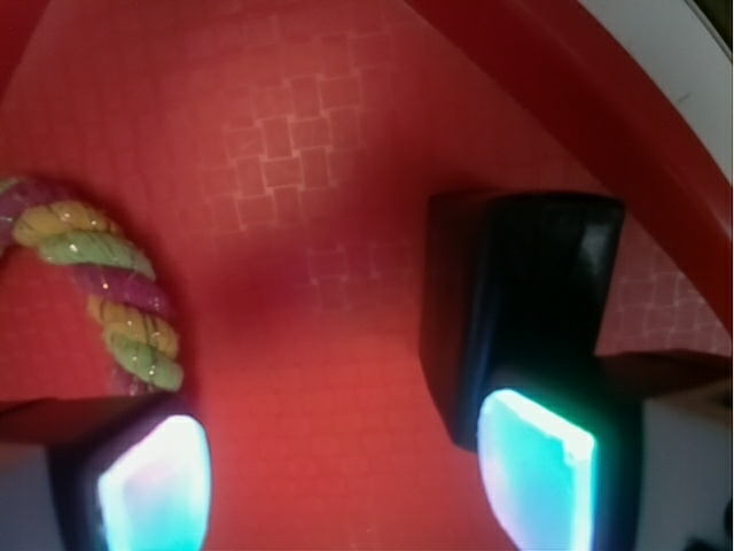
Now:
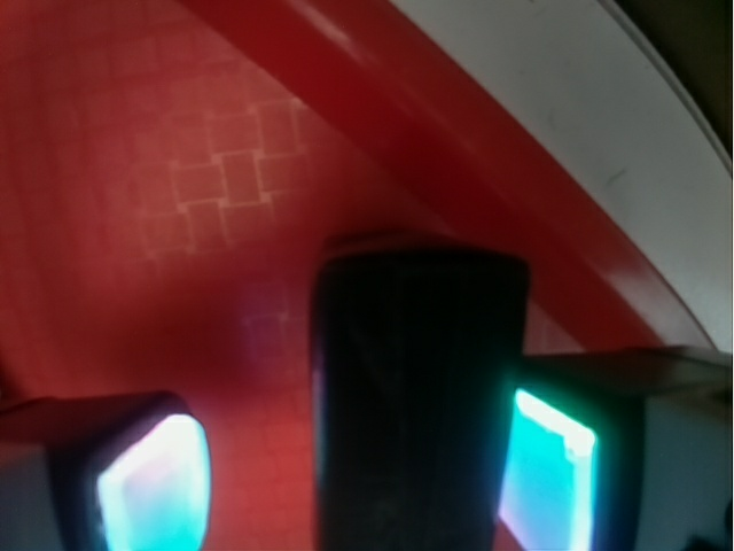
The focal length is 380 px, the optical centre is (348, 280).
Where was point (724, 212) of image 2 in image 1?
out of view
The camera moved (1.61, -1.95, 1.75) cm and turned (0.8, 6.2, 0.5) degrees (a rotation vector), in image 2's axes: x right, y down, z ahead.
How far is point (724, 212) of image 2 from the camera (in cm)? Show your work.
In image 1: out of view, so can't triangulate
Depth by eye ≈ 8.3 cm
